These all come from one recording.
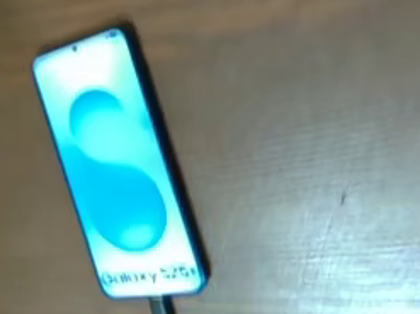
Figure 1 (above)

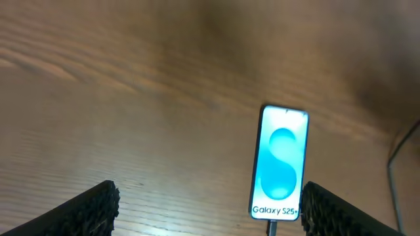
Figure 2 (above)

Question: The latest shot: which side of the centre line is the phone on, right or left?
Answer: Right.

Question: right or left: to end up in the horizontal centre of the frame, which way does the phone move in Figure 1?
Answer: Right.

